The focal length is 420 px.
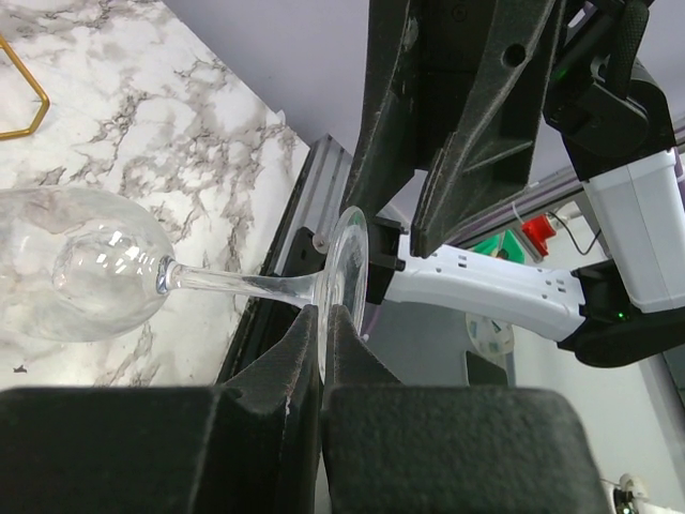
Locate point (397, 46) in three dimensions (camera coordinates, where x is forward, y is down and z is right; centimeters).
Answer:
(17.4, -9.0, 2.1)

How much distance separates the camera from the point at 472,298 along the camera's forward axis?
1.355ft

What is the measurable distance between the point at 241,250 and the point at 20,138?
21.8 centimetres

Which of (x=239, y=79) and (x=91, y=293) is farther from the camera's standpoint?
(x=239, y=79)

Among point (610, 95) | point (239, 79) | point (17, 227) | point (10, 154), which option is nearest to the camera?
point (17, 227)

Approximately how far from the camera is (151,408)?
0.033 meters

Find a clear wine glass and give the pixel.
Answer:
[91,268]

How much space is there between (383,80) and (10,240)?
6.19 inches

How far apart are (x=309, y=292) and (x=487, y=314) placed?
31.4 cm

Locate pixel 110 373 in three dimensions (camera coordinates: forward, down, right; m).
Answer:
(0.326, 0.087, -0.184)

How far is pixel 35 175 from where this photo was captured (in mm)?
339

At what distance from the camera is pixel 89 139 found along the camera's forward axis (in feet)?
1.265

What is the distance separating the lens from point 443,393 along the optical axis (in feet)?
0.110

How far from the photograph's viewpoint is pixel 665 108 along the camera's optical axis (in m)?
0.247

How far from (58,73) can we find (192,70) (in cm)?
16.7

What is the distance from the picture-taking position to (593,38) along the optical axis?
0.236m

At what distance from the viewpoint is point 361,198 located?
0.174 m

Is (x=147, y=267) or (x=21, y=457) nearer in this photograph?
(x=21, y=457)
